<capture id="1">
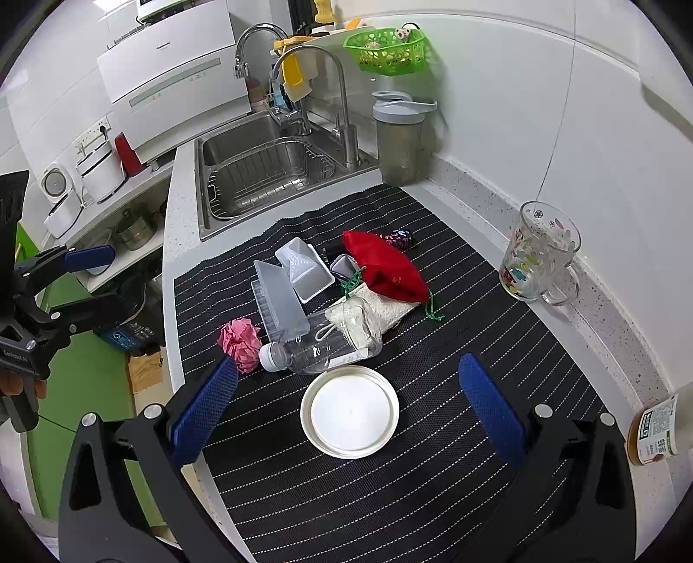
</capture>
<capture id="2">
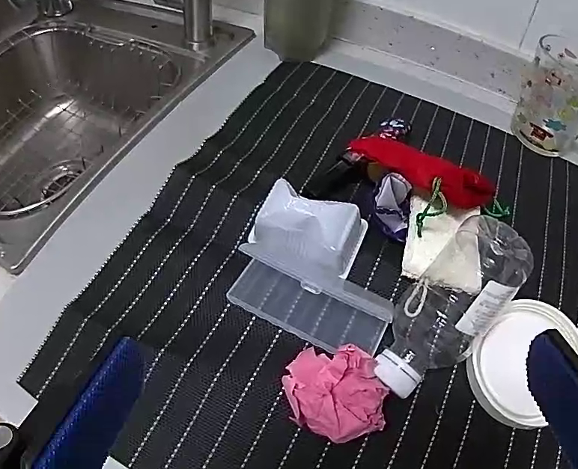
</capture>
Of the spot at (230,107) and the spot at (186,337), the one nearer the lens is the spot at (186,337).
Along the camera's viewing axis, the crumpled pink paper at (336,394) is 25.5 centimetres out.
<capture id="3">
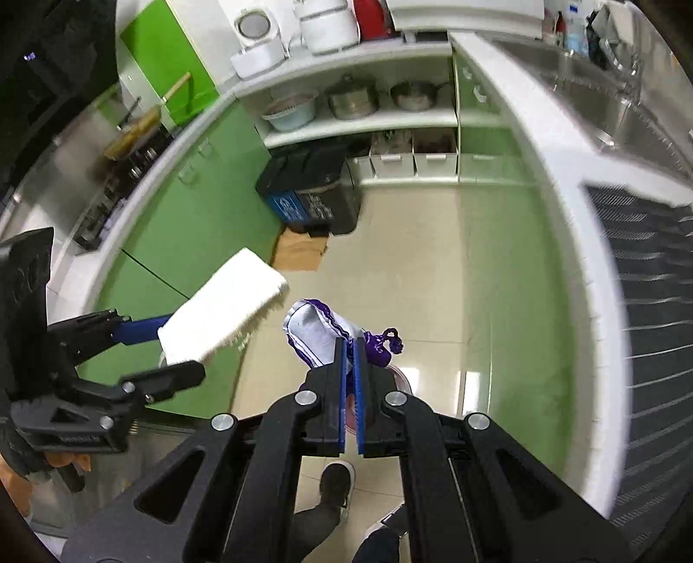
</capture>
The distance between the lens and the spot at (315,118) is 117.1 centimetres.
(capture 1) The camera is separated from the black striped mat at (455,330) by 29.6 centimetres.
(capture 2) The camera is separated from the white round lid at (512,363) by 28.7 centimetres.
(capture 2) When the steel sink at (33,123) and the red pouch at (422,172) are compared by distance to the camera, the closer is the red pouch.
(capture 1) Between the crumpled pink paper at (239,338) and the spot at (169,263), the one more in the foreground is the crumpled pink paper at (239,338).
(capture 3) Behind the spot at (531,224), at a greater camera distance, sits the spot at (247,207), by 84.2 centimetres.
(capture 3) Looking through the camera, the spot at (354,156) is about 123.4 centimetres away.
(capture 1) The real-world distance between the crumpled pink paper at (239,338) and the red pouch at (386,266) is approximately 18.2 centimetres.
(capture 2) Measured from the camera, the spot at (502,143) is 44.4 centimetres away.
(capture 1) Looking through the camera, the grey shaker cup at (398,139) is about 40.0 centimetres away.
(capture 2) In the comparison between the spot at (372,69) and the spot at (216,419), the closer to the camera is the spot at (216,419).
